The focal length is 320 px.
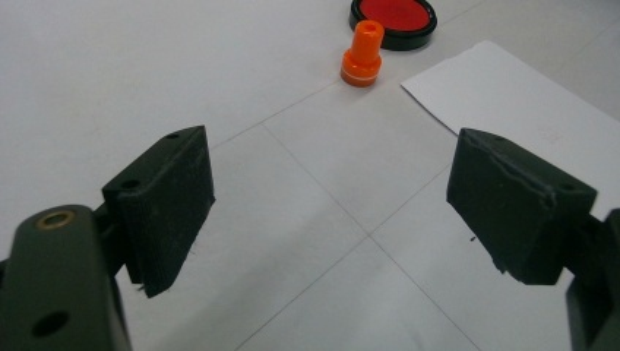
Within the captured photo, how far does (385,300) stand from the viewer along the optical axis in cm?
13.9

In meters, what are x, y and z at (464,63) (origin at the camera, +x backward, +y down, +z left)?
(-0.238, -0.085, -0.116)

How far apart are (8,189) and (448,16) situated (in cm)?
32.4

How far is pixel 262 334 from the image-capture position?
12.7 cm

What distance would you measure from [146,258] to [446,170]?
0.161 m

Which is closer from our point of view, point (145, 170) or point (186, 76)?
point (145, 170)

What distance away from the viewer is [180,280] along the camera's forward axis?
0.446 ft

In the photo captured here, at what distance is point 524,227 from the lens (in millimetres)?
74

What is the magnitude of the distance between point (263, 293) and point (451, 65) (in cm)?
20.8

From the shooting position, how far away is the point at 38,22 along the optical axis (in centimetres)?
22.1

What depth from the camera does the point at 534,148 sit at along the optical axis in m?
0.197

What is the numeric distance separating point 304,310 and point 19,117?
0.187 metres

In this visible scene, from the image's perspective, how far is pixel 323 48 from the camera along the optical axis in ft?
0.766

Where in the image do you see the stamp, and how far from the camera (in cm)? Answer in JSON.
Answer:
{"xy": [361, 54], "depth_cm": 20.0}

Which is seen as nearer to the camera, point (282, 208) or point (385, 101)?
point (282, 208)

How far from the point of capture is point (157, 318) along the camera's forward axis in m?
0.127

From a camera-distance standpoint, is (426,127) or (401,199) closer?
(401,199)

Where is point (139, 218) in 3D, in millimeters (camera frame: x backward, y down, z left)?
(-69, 9, 37)
